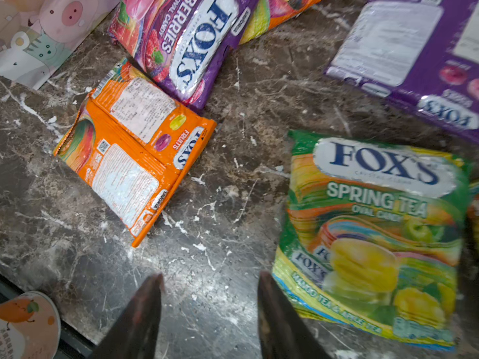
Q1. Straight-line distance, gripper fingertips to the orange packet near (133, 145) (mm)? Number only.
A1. 154

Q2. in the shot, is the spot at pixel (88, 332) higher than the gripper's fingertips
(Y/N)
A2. N.

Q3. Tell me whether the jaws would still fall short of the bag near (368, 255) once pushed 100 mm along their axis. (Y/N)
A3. N.

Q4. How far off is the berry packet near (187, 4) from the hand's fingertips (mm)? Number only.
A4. 213

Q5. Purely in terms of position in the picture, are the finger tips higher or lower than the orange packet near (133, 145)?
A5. Lower.

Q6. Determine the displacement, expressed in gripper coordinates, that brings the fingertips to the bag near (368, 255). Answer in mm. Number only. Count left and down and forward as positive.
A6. -119, 44, 52

